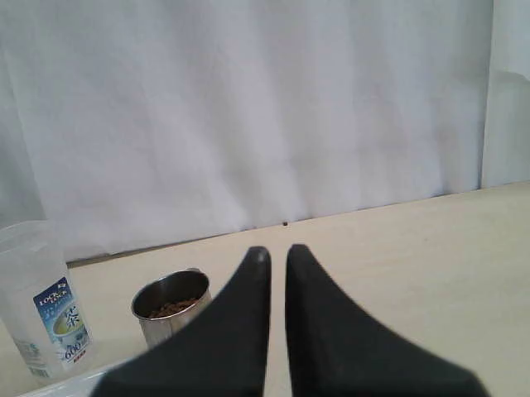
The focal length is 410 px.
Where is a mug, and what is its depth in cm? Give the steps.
Pixel: (156, 326)
Edges: (139, 323), (208, 279)
Span in pixels = √((208 − 139)² + (323 − 279)²) = 82 px
Real span ≈ 8.4 cm
Depth = focal length × real span / span in pixels = 410 × 8.4 / 82 = 42.0 cm
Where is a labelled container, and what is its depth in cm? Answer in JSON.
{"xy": [38, 298], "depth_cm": 41.3}
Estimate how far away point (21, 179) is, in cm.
68.3
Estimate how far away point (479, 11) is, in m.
0.603
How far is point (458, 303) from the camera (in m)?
0.446
